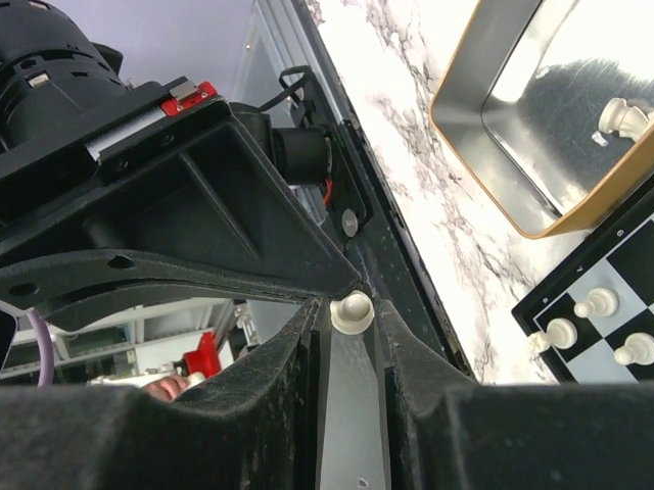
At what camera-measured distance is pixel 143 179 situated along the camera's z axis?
6.40 inches

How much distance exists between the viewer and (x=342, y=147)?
0.472m

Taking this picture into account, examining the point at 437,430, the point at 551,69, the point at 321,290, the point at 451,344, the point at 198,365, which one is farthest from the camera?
the point at 198,365

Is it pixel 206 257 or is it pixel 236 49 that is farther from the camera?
pixel 236 49

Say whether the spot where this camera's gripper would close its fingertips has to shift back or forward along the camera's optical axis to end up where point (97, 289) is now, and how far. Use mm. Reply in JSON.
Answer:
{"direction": "forward", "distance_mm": 26}

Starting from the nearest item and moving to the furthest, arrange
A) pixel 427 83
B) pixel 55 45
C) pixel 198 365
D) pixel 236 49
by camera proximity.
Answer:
pixel 55 45, pixel 427 83, pixel 236 49, pixel 198 365

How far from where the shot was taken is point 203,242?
0.540ft

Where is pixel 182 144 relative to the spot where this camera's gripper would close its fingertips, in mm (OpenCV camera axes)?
(-61, -56, 17)

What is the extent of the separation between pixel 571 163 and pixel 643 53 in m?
0.064

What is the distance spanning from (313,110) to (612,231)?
0.368 meters

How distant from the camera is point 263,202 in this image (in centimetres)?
16.8

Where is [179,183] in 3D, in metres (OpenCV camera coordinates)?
(-0.055, -0.023, 0.172)

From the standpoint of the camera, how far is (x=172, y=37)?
63.9cm

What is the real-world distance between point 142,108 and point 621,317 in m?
0.242

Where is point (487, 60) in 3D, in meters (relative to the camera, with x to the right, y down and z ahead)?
(0.100, -0.114, 0.266)

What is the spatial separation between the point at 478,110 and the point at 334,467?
0.527 m

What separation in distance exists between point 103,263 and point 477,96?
0.793ft

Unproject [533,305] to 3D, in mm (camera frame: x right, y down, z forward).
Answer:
(130, 38, 267)

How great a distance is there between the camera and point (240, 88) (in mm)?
739

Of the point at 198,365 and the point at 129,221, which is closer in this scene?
the point at 129,221

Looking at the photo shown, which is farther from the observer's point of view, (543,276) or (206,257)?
(543,276)

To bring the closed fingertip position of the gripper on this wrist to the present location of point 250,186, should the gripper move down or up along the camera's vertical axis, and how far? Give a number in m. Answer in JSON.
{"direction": "up", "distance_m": 0.042}

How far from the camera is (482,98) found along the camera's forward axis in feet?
0.948

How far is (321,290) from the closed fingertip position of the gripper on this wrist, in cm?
1.3

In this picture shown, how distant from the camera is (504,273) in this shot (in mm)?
305

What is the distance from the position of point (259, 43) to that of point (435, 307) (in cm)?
47.2

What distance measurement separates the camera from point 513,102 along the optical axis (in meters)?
0.275
